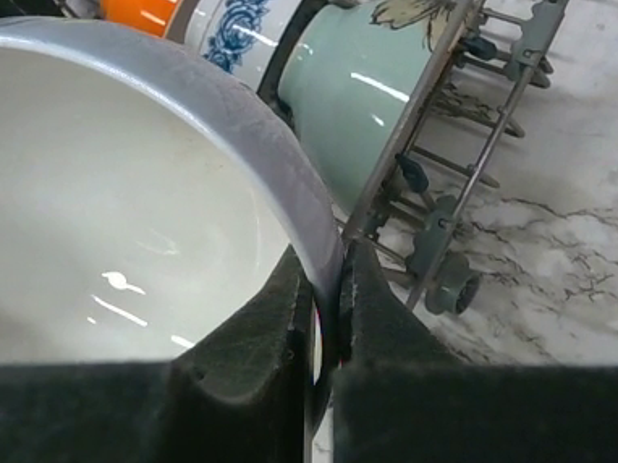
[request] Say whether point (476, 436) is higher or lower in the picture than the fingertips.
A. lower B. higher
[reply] A
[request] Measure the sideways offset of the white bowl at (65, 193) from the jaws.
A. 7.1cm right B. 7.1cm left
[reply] B
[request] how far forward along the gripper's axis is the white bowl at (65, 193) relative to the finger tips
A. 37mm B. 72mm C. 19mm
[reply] C
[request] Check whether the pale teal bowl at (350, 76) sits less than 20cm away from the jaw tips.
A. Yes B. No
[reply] A
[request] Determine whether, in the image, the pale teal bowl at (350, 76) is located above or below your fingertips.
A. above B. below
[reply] A
